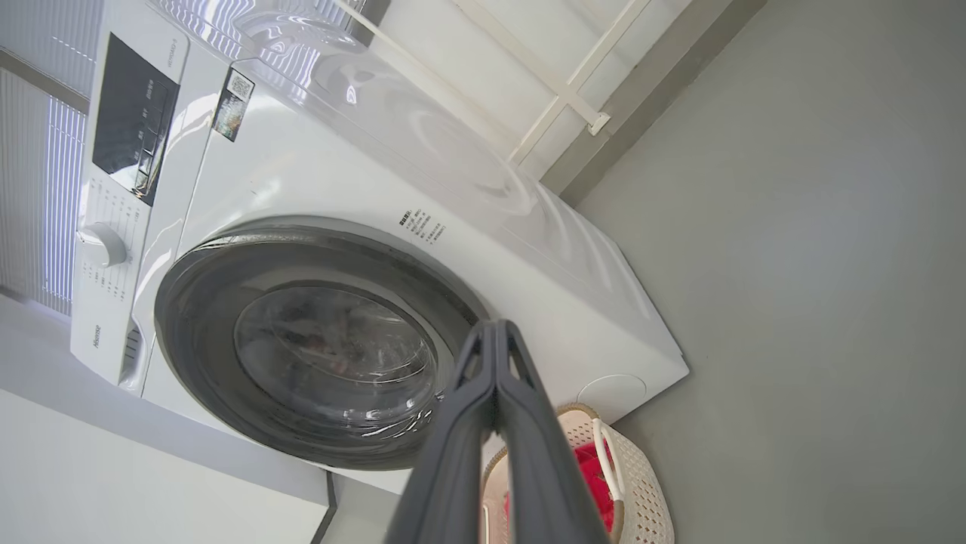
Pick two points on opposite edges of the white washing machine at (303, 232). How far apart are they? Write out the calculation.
Physical size ≈ 83.5 cm
Edges: (85, 153), (688, 371)
Size in the image = √((688 - 85)² + (371 - 153)²) = 641 px
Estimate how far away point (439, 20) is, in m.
1.065
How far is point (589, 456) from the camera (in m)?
0.592
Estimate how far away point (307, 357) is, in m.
0.575
